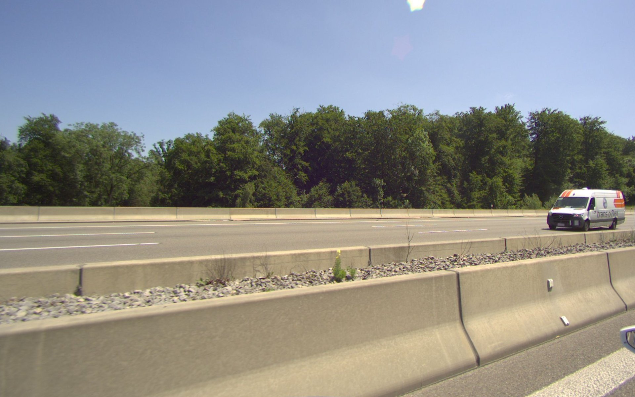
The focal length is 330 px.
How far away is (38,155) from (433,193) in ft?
256

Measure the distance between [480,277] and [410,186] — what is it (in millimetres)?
67175

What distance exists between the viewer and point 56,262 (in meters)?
6.87

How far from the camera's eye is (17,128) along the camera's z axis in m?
63.5

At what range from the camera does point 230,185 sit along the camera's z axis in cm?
5820

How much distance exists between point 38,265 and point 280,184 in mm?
53876

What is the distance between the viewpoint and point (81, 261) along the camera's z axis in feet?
23.4

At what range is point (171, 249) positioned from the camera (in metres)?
9.14

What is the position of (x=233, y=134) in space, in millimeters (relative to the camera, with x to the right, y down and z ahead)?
(-15879, -11872, 60190)

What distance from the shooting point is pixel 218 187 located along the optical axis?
5649 cm

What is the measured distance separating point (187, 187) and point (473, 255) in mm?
63451

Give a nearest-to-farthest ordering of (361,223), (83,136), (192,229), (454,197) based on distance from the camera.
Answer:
(192,229) → (361,223) → (83,136) → (454,197)

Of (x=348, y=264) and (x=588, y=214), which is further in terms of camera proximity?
(x=588, y=214)

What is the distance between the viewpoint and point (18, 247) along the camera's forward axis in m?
8.74

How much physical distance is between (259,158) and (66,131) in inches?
1578

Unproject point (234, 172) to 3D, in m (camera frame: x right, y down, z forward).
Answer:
(-14.71, -4.63, 55.99)

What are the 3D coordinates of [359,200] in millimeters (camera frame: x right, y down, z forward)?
(7707, -94, 64269)

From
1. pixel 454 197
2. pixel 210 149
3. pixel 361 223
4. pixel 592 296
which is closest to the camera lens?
pixel 592 296

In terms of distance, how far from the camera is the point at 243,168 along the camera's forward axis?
193 feet

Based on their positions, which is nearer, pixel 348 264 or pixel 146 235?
pixel 348 264

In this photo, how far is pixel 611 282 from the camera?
201 inches

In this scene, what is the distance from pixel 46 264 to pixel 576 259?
9.56 metres
